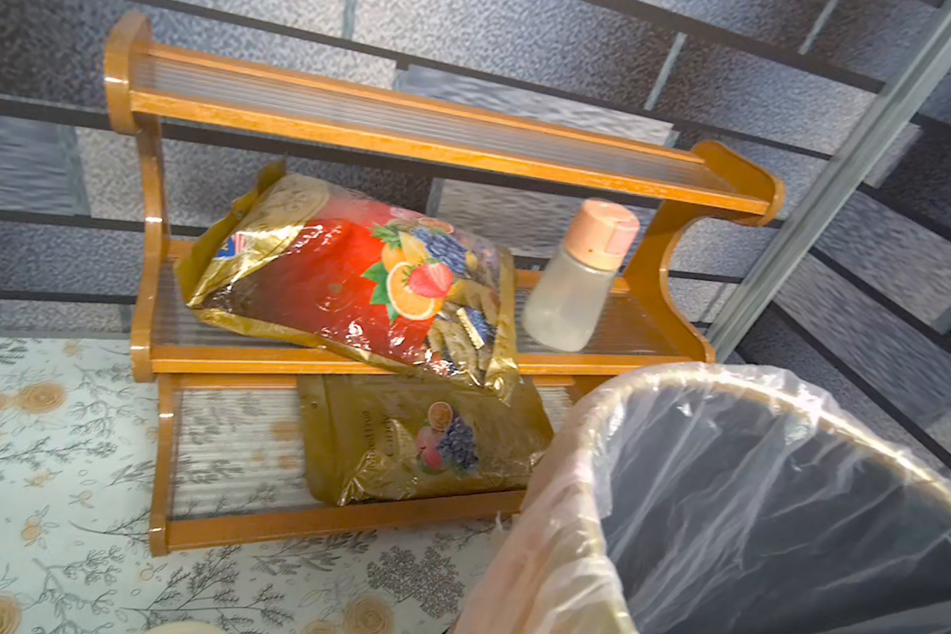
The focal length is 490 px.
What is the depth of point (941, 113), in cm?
60.2
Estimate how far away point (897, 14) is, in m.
0.572
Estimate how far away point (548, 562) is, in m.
0.173
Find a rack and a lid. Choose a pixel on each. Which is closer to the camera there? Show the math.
Rack: at (161, 81), depth ~ 27.3 cm
Lid: at (604, 227), depth ~ 37.5 cm
Depths: 27.3 < 37.5
Closer: rack
